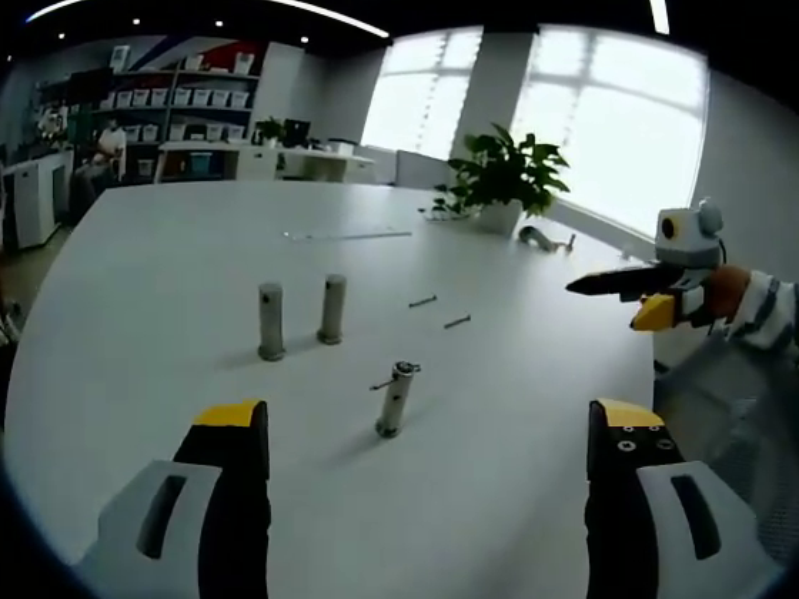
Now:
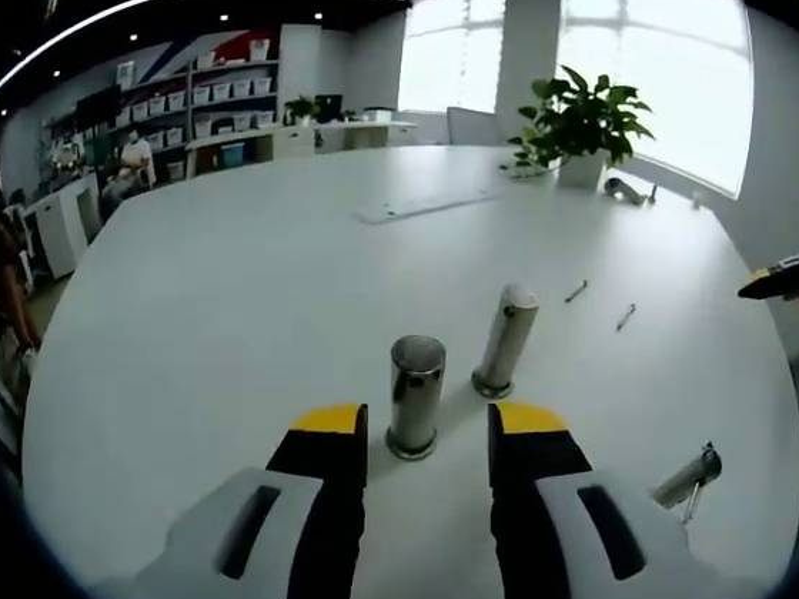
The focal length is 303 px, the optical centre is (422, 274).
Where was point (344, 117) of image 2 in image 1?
[308, 145]
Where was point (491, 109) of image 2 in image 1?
[445, 154]
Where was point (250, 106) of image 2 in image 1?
[224, 117]
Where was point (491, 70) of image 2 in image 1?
[452, 117]
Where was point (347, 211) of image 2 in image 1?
[279, 232]
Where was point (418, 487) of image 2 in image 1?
[267, 374]
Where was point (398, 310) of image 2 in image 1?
[290, 294]
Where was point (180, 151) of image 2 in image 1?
[152, 149]
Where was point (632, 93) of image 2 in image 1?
[554, 150]
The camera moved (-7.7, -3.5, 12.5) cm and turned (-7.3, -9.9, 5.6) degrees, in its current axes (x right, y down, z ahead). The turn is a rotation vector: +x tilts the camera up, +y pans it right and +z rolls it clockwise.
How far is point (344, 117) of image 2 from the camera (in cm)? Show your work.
In image 1: (308, 145)
Lens distortion: too large to triangulate
Depth by eye: about 315.6 cm
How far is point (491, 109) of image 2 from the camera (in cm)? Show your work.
In image 1: (445, 154)
Lens distortion: too large to triangulate
Depth by eye: about 278.1 cm
